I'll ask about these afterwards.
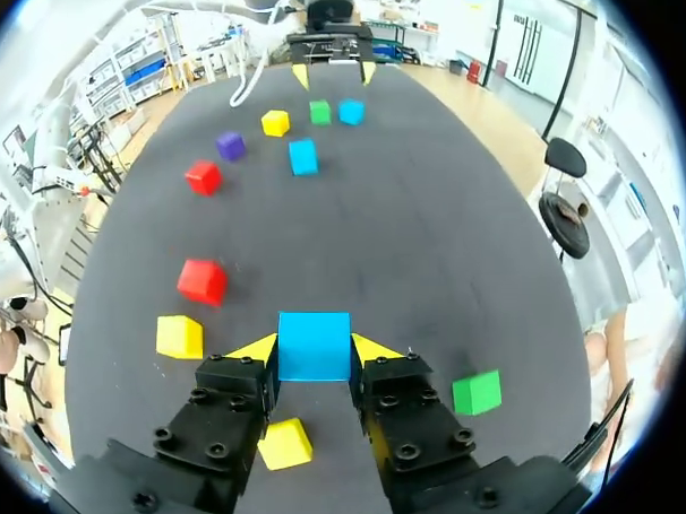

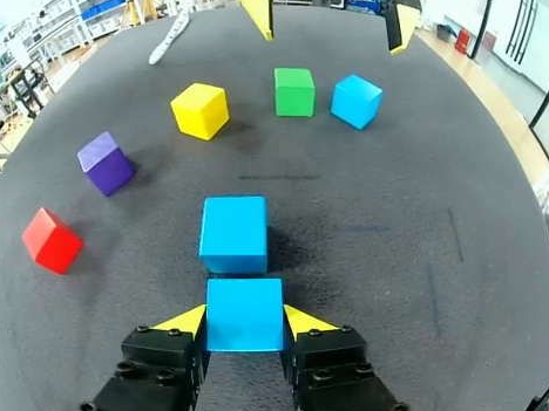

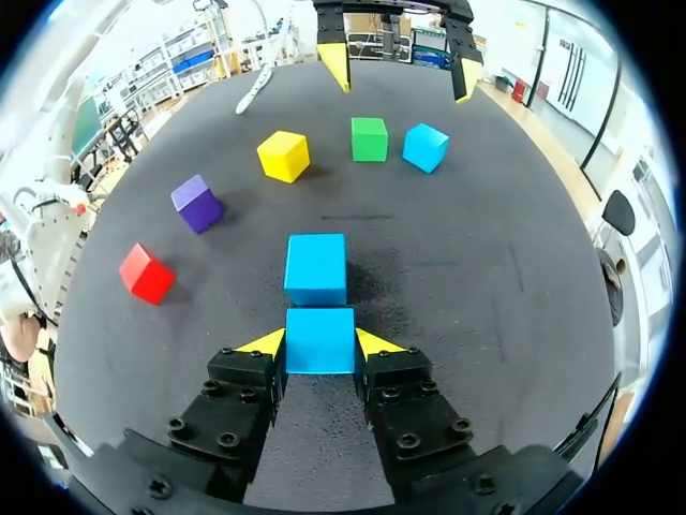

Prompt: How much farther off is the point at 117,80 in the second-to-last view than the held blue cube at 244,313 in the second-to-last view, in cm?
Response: 16 cm.

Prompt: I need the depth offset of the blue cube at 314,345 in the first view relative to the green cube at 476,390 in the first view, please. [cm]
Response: -5 cm.

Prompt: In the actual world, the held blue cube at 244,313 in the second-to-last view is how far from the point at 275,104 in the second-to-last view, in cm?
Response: 17 cm.

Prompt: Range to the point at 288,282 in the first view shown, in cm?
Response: 21 cm.

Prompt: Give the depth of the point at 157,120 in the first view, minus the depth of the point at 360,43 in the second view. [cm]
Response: 166 cm.

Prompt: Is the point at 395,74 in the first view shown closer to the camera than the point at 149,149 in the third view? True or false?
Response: False.

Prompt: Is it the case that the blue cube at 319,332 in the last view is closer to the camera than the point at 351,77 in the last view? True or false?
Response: True.

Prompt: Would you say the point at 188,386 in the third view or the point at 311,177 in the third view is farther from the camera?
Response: The point at 311,177 in the third view.

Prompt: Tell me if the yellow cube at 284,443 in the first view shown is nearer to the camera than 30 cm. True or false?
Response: True.

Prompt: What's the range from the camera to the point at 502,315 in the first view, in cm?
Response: 20 cm.

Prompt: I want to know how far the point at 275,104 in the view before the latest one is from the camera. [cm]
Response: 20 cm.

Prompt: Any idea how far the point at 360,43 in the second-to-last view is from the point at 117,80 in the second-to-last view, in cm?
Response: 34 cm.

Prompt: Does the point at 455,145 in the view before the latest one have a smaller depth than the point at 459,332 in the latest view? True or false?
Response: False.

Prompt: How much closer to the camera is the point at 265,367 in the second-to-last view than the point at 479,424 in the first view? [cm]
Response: 4 cm.

